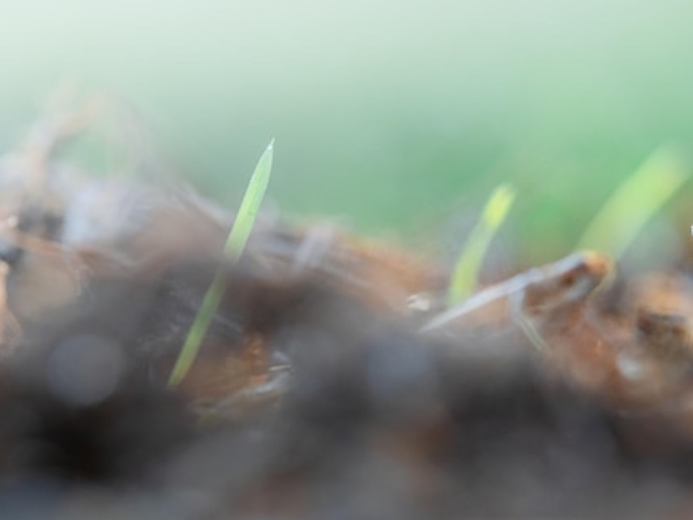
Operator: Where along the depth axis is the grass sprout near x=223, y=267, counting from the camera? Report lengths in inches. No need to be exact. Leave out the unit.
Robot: 8
